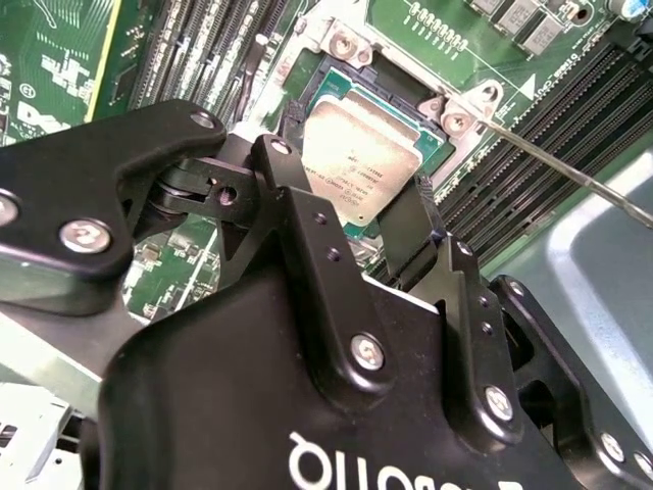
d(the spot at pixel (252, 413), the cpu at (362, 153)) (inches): 4.2
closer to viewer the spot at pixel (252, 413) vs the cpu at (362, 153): spot at pixel (252, 413)
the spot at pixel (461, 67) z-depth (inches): 5.2
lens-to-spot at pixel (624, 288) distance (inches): 5.4
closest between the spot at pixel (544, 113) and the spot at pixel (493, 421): spot at pixel (493, 421)
